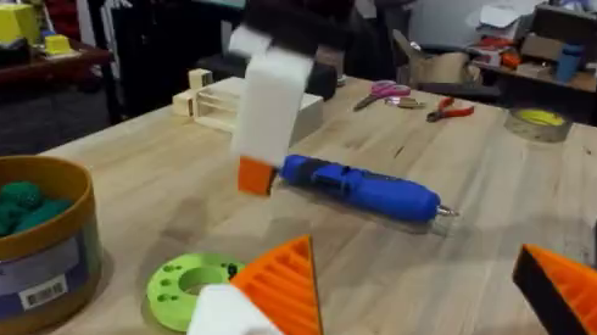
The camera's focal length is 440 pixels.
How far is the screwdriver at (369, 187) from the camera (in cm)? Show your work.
Physical span ≈ 4.3 cm
Endpoints: (364, 208), (374, 173)
Apparent span = sqrt((374 - 364)^2 + (208 - 173)^2) = 36 px
Depth = focal length * physical span / apparent span = 440 * 4.3 / 36 = 52.6 cm
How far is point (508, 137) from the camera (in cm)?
77.2
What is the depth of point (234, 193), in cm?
55.5
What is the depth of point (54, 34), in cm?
148.5
